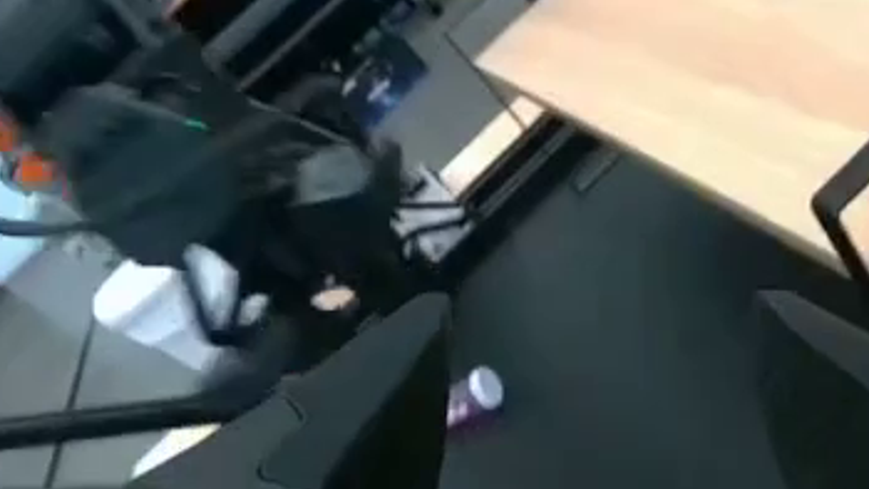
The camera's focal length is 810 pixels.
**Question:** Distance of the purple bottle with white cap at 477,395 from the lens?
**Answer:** Its depth is about 0.537 m.

